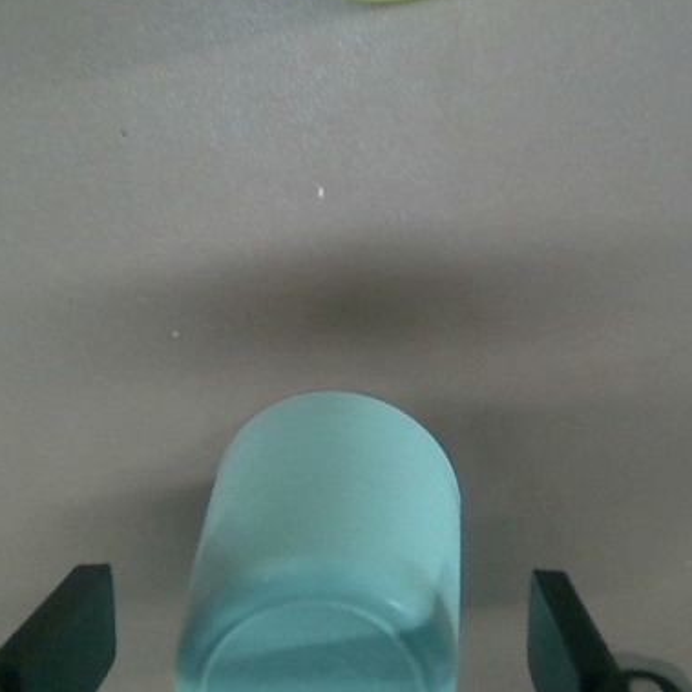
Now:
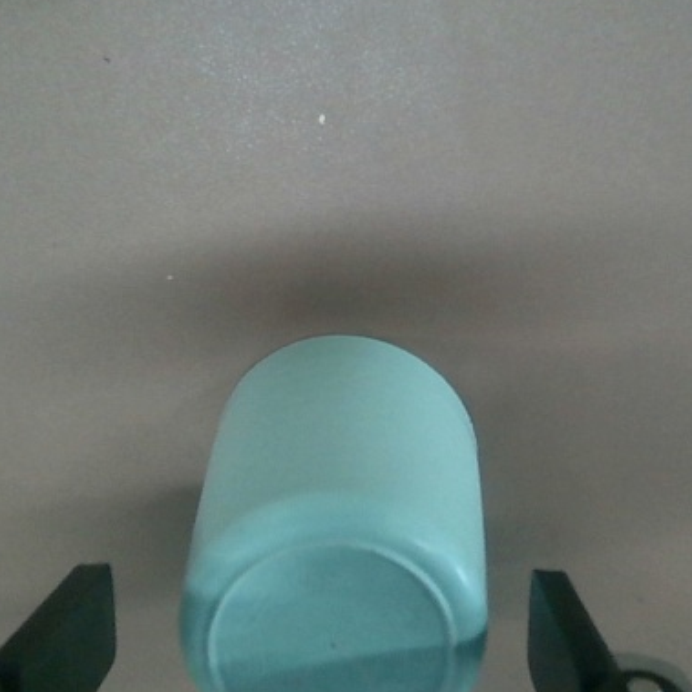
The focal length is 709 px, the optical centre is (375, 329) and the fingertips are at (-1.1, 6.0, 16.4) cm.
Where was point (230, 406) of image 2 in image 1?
[231, 452]
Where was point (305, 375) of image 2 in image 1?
[299, 432]
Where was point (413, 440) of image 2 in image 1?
[394, 501]
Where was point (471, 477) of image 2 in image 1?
[450, 527]
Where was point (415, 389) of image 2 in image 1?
[398, 449]
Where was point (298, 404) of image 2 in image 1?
[290, 462]
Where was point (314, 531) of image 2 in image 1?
[298, 592]
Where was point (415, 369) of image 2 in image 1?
[400, 426]
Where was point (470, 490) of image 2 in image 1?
[447, 540]
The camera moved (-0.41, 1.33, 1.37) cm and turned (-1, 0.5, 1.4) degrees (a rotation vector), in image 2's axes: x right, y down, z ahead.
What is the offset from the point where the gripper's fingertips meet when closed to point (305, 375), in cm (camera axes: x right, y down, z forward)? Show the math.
Same point in image 1: (299, 432)
Lens distortion: small
Corrected for the turn = (299, 432) rotated by (1, -0.5, -1.4) degrees = (295, 421)
Parallax in y = 421 − 375 = 46 px
Pixels from centre = 421 − 329 = 92 px
Depth = (focal length × move down − pixels from centre × move ahead) / parallax = (709 × 1.33 − 92 × 1.37) / 46 = (942.97 − 126.04) / 46 = 816.93 / 46 = 17.8 cm
Right of the camera = (x − centre x) × depth / focal length = (305 − 375) × 17.8 / 709 = -1.8 cm
Down from the camera = (y − centre y) × depth / focal length = (375 − 329) × 17.8 / 709 = 1.2 cm
From the fingertips = (right, down, depth) − fingertips = (-1.8, 1.2, 17.8) − (-1.1, 6.0, 16.4) = (-0.7, -4.8, 1.4) cm
Between the fingers? no
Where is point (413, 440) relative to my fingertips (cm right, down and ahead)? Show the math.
Same point in image 1: (394, 501)
Lens distortion: small
Corrected for the turn = (394, 501) rotated by (1, -0.5, -1.4) degrees = (392, 487)
Parallax in y = 487 − 440 = 47 px
Pixels from centre = 487 − 329 = 158 px
Depth = (focal length × move down − pixels from centre × move ahead) / parallax = (709 × 1.33 − 158 × 1.37) / 47 = (942.97 − 216.46) / 47 = 726.51 / 47 = 15.5 cm
Right of the camera = (x − centre x) × depth / focal length = (413 − 375) × 15.5 / 709 = 0.8 cm
Down from the camera = (y − centre y) × depth / focal length = (440 − 329) × 15.5 / 709 = 2.4 cm
From the fingertips = (right, down, depth) − fingertips = (0.8, 2.4, 15.5) − (-1.1, 6.0, 16.4) = (1.9, -3.6, -0.9) cm
Between the fingers? no
